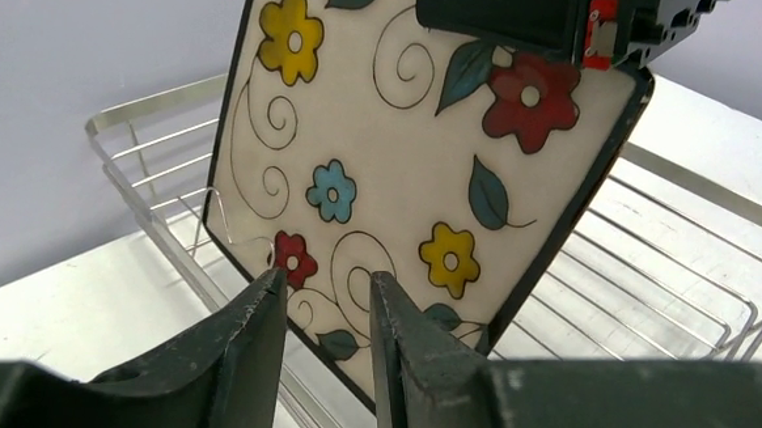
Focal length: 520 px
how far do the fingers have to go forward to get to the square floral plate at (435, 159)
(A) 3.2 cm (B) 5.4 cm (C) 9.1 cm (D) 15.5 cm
(C)
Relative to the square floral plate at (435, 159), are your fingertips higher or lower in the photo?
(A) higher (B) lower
(B)
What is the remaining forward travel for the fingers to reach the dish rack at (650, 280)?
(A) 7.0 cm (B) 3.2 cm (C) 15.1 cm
(C)
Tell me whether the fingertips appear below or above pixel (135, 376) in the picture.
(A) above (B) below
(A)
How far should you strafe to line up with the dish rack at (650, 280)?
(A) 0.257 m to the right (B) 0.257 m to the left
(A)
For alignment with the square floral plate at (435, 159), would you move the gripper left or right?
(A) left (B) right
(B)
